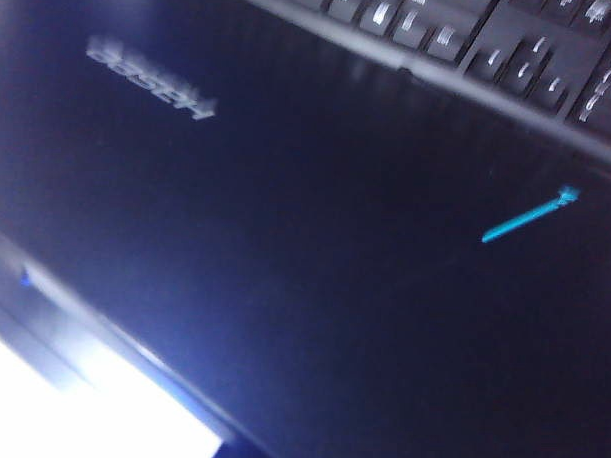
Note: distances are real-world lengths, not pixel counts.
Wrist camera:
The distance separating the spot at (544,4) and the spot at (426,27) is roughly 7.1cm.
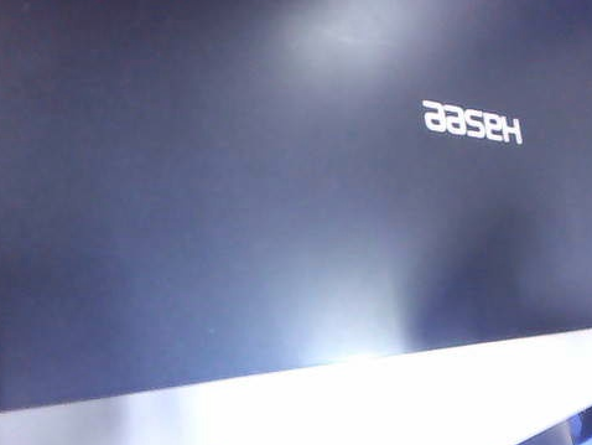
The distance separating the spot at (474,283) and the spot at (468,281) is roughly 0.3cm.
